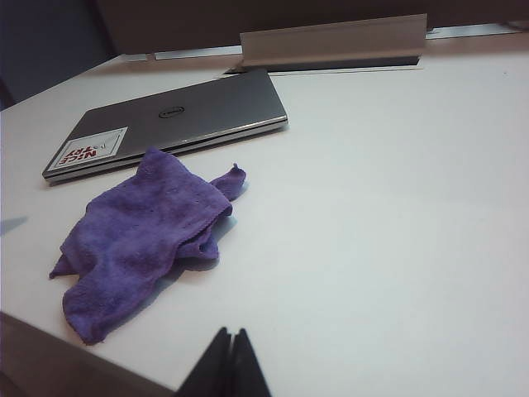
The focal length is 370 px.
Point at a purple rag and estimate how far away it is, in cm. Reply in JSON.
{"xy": [153, 221], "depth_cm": 35.5}
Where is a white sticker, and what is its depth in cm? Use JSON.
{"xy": [91, 148], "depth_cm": 51.8}
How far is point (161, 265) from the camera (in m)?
0.299
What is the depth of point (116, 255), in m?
0.318
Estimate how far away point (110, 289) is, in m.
0.284
